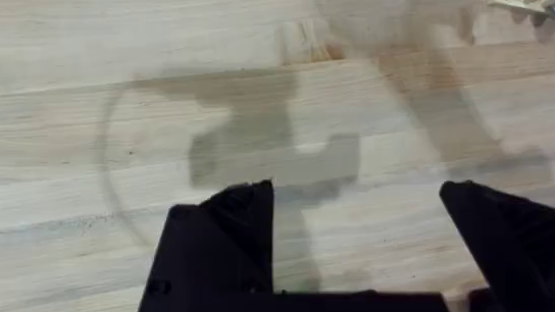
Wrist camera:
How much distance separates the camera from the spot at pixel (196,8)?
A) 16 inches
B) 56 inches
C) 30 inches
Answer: A
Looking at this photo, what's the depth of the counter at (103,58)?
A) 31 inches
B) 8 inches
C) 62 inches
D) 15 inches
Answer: D
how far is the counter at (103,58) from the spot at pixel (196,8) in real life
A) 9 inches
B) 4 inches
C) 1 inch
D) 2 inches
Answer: B
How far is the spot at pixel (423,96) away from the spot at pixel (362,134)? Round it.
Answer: 3 inches
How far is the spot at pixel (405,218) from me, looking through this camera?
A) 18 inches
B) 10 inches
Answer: A
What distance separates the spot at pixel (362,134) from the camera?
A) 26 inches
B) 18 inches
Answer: B
